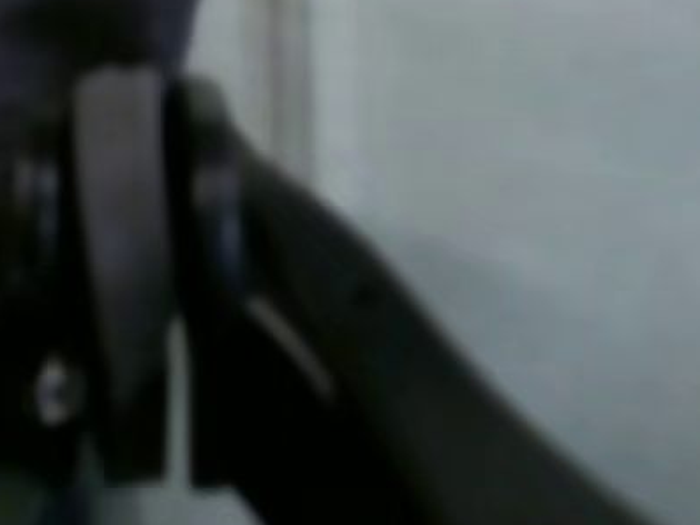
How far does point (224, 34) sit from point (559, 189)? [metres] 0.062 m.
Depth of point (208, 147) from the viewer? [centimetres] 9.8 cm.
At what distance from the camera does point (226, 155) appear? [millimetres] 97 mm.
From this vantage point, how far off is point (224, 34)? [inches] 6.6 in.
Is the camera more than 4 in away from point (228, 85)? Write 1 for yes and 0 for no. 1
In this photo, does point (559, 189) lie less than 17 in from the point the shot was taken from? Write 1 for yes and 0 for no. 1
